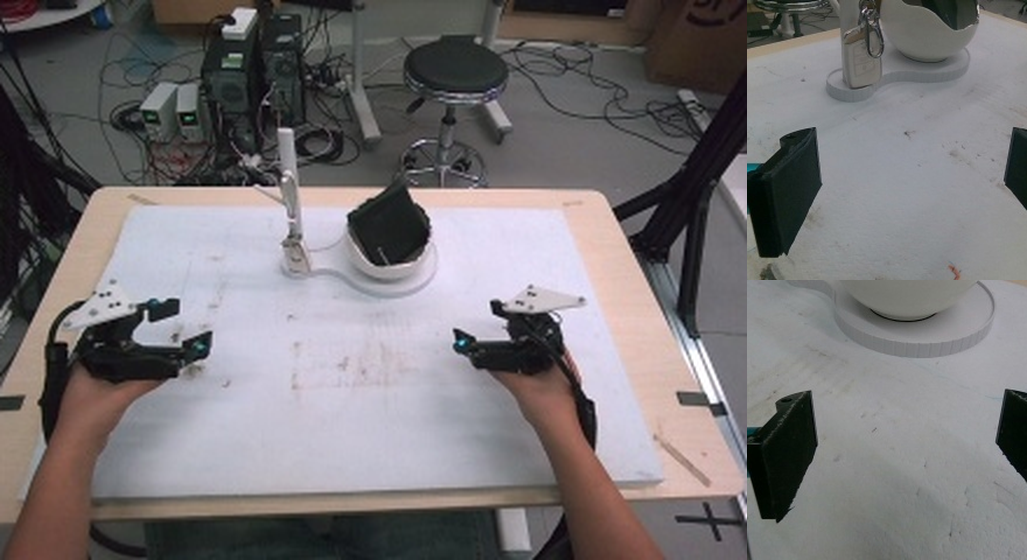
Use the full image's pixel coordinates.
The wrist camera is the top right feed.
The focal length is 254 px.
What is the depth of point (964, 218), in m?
0.196
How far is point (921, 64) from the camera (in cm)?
35.4
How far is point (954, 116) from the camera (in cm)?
29.5
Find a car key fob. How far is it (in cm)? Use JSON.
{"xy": [861, 55], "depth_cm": 28.3}
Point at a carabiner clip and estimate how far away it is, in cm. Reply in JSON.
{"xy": [868, 27], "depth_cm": 26.4}
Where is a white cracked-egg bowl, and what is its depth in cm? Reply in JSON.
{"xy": [929, 35], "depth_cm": 30.8}
